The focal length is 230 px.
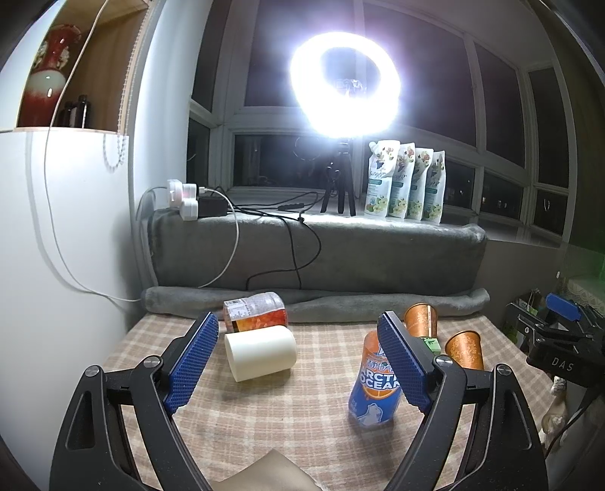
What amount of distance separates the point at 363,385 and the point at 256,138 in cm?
120.5

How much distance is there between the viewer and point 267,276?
0.478 metres

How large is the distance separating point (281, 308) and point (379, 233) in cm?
24.8

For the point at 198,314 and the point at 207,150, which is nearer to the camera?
the point at 198,314

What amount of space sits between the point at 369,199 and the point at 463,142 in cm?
113.1

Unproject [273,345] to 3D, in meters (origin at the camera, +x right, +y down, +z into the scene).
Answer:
(-0.034, 0.131, 0.306)

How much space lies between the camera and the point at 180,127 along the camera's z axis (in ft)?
1.962

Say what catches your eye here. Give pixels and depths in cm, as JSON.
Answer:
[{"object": "blue-and-orange Arctic Ocean can", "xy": [374, 382], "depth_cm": 21.0}, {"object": "white cup", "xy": [260, 351], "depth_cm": 29.3}, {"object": "jar", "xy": [254, 312], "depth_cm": 36.1}]

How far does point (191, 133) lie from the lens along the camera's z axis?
2.722 feet

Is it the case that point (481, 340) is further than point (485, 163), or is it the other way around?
point (485, 163)

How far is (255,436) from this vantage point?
213mm

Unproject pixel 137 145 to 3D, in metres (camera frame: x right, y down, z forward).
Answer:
(-0.373, -0.247, 0.405)

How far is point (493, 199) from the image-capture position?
119.8cm

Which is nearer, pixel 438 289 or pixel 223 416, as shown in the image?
pixel 223 416

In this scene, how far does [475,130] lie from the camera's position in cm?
107.2

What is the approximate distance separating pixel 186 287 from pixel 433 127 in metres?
1.485

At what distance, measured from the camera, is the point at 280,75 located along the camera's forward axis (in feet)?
3.212

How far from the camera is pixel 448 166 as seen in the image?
46.01 inches
